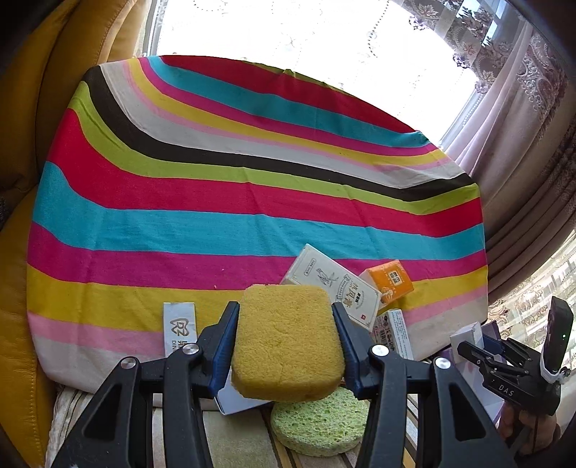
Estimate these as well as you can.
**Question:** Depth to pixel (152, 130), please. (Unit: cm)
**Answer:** Estimated at 29.2 cm.

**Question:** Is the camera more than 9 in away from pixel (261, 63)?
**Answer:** Yes

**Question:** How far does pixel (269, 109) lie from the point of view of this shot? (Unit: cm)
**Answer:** The camera is 45.8 cm from pixel (269, 109).

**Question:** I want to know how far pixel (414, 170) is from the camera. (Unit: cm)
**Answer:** Somewhere near 50.5 cm.

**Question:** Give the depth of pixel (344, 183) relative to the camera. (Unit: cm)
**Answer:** I'd say 41.9 cm.

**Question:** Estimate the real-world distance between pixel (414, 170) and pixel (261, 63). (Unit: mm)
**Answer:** About 491 mm apart.

